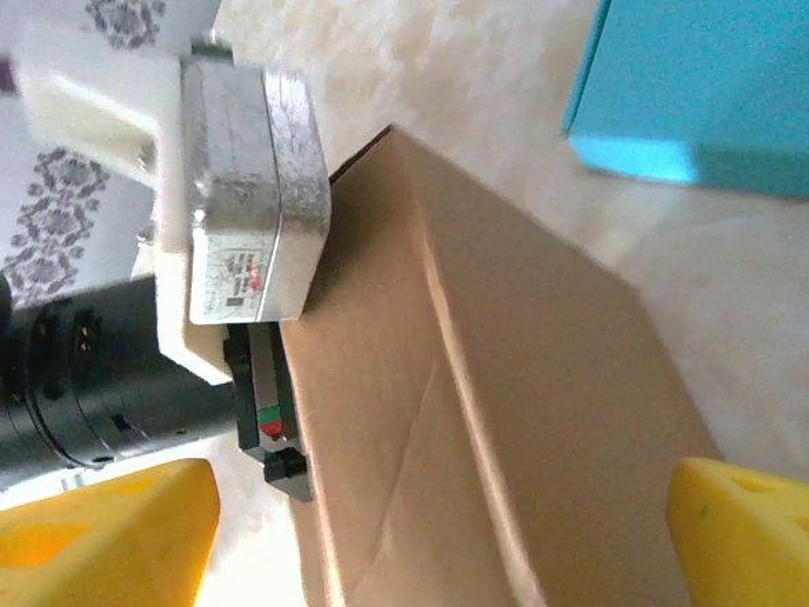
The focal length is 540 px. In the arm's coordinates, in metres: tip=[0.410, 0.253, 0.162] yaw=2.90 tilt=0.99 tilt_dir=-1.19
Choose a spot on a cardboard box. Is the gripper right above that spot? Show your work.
Cardboard box: pixel (499, 417)
Where the gripper would land: (443, 486)
Error right in the picture ≈ 0.009 m
Error up in the picture ≈ 0.011 m
Picture right, in the arm's axes = (cos(yaw), sin(yaw)) = (cos(2.90), sin(2.90)) = (-0.971, 0.239)
Picture up, in the arm's axes = (-sin(yaw), cos(yaw)) = (-0.239, -0.971)
Move = error right * picture right + error up * picture up = 0.009 * (-0.971, 0.239) + 0.011 * (-0.239, -0.971) = (-0.011, -0.009) m
Target = tip + move = (0.410, 0.253) + (-0.011, -0.009) = (0.399, 0.244) m
Distance to move = sqrt((-0.011)^2 + (-0.009)^2) = 0.014 m
Lined up (within 0.02 m)? 0.014 < 0.02, so yes
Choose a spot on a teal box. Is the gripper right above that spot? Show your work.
Teal box: pixel (729, 72)
Where the gripper would land: (443, 486)
Error right in the picture ≈ 0.036 m
Error up in the picture ≈ 0.133 m
Picture right, in the arm's axes = (cos(yaw), sin(yaw)) = (cos(2.90), sin(2.90)) = (-0.971, 0.239)
Picture up, in the arm's axes = (-sin(yaw), cos(yaw)) = (-0.239, -0.971)
Move = error right * picture right + error up * picture up = 0.036 * (-0.971, 0.239) + 0.133 * (-0.239, -0.971) = (-0.067, -0.121) m
Target = tip + move = (0.410, 0.253) + (-0.067, -0.121) = (0.343, 0.132) m
Distance to move = sqrt((-0.067)^2 + (-0.121)^2) = 0.138 m
Lined up (within 0.02 m)? 0.138 >= 0.02, so no
